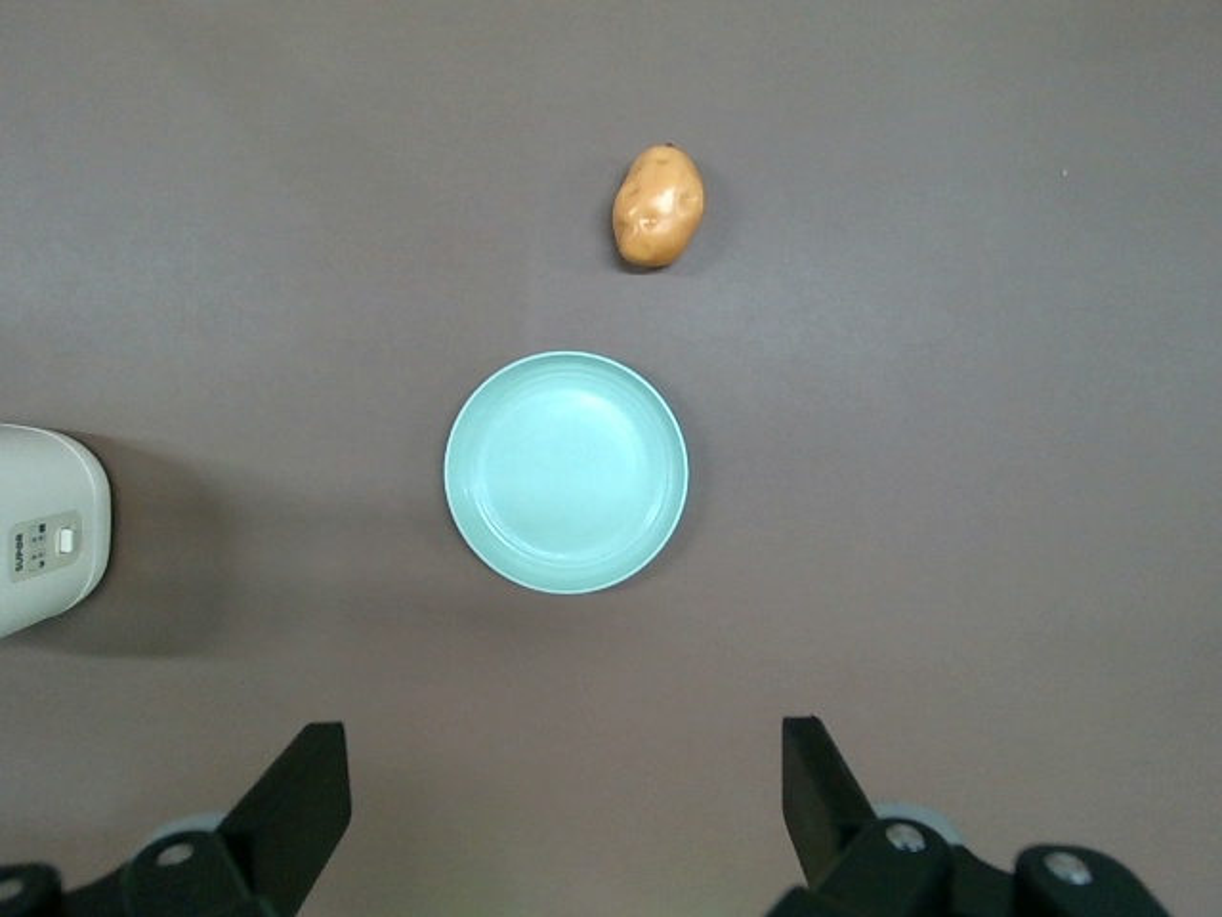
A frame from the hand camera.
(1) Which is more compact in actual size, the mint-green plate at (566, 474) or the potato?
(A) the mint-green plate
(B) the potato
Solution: B
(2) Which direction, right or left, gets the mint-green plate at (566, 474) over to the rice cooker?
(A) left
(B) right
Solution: A
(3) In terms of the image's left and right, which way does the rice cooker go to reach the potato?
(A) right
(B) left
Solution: A
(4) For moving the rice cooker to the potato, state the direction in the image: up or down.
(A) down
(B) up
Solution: B
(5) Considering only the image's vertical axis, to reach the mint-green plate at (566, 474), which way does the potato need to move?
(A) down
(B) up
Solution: A
